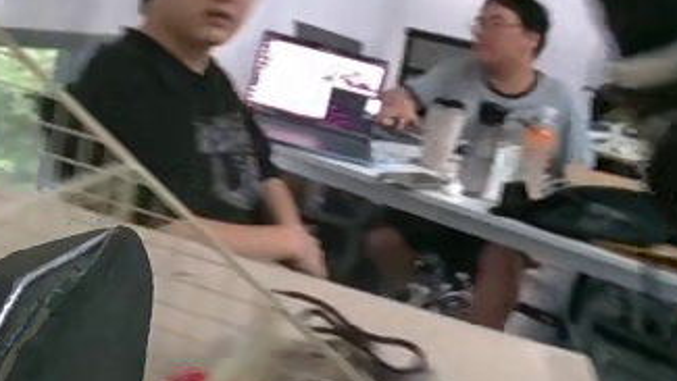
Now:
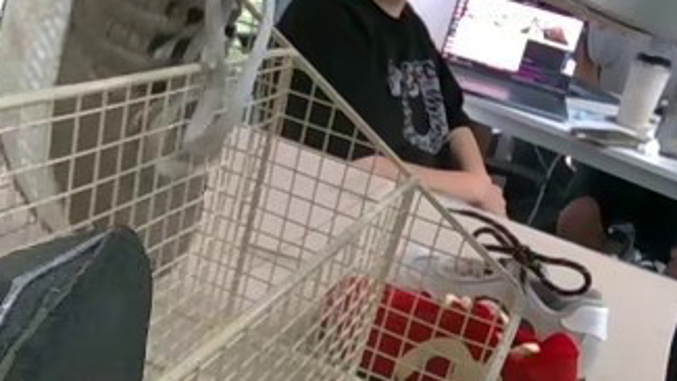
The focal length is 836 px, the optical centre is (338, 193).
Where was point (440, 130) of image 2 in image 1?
[251, 184]
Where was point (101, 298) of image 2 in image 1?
on the gripper
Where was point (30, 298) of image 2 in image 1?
on the gripper
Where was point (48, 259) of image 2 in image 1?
on the gripper
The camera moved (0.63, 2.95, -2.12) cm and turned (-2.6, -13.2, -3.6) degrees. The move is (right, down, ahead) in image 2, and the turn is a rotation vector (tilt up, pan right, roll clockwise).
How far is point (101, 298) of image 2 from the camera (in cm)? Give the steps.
Same point in image 1: it moves with the camera, so can't triangulate
Estimated depth ≈ 8.3 cm
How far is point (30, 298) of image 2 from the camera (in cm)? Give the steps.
Same point in image 1: it moves with the camera, so can't triangulate
Estimated depth ≈ 7.2 cm
